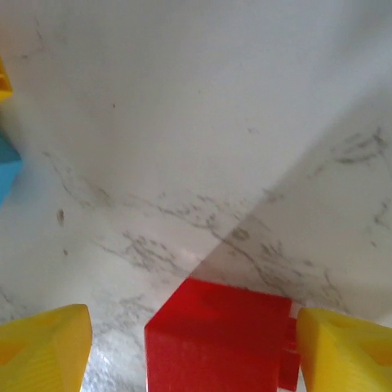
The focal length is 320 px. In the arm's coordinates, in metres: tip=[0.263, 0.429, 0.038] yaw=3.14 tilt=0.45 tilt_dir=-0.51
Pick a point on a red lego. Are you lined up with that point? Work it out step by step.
Red lego: pixel (216, 339)
Going straight down, the gripper lands at: (194, 321)
Error right in the picture ≈ 0.008 m
Error up in the picture ≈ -0.002 m
Picture right, in the arm's axes = (cos(yaw), sin(yaw)) = (cos(3.14), sin(3.14)) = (-1.000, 0.002)
Picture up, in the arm's axes = (-sin(yaw), cos(yaw)) = (-0.002, -1.000)
Move = error right × picture right + error up × picture up = 0.008 × (-1.000, 0.002) + (-0.002) × (-0.002, -1.000) = (-0.008, 0.002) m
New position = tip + move = (0.263, 0.429) + (-0.008, 0.002) = (0.255, 0.431) m
Distance to move = √((-0.008)² + 0.002²) = 0.008 m
Lined up (within 0.02 m)? 0.008 < 0.02, so yes
